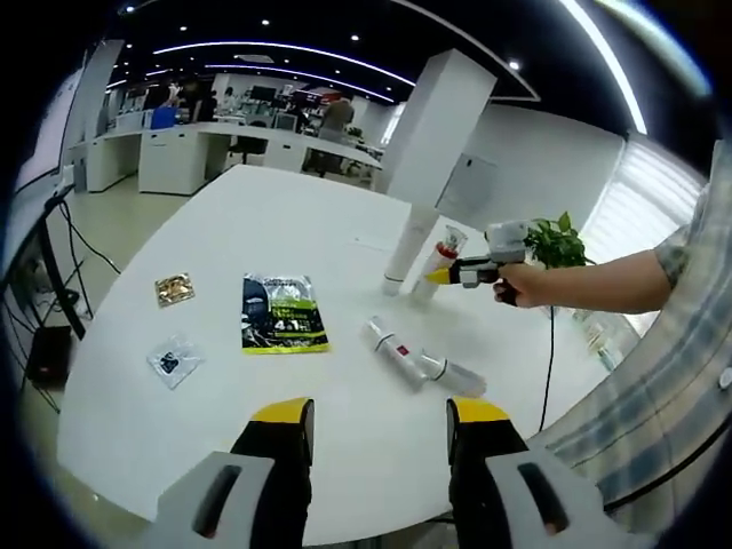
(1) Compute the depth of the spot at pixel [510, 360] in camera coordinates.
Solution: 444 millimetres, roughly.
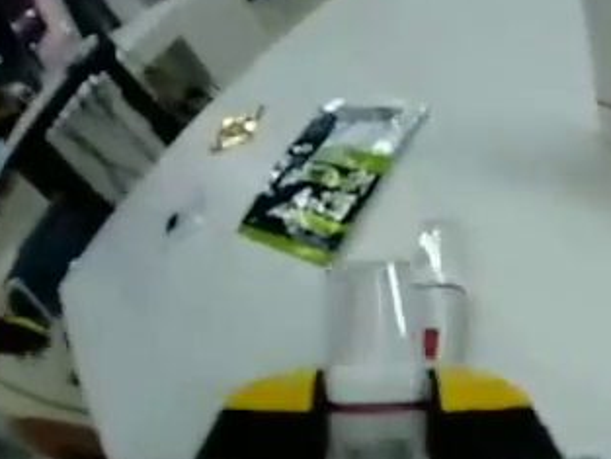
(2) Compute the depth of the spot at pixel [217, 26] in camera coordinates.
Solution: 1829 millimetres, roughly.
